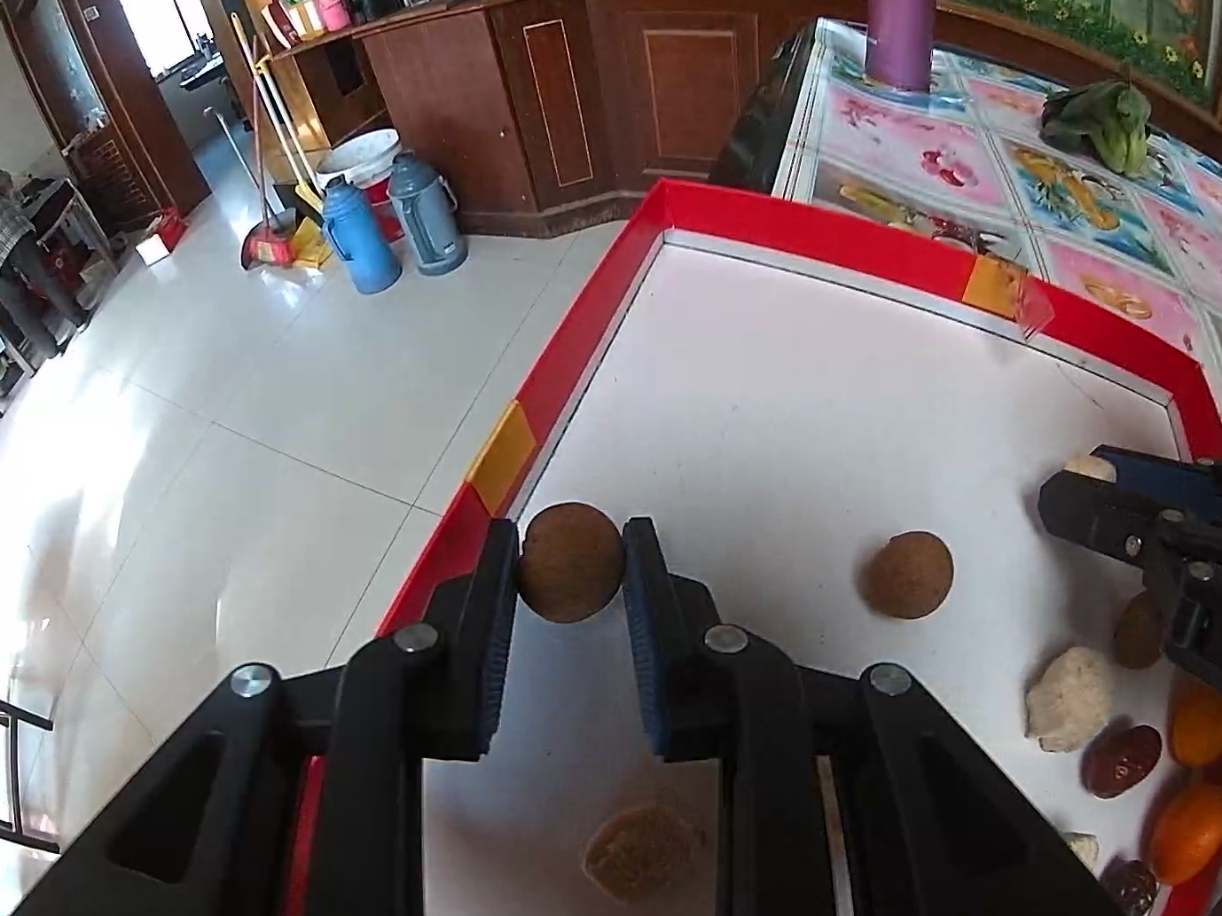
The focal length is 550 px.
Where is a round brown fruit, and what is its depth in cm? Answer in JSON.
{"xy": [570, 562], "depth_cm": 11.0}
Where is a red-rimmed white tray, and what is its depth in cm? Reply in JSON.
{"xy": [830, 232], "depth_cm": 17.6}
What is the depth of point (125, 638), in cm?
91.9
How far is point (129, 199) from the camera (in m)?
2.525
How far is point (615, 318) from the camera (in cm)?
17.8
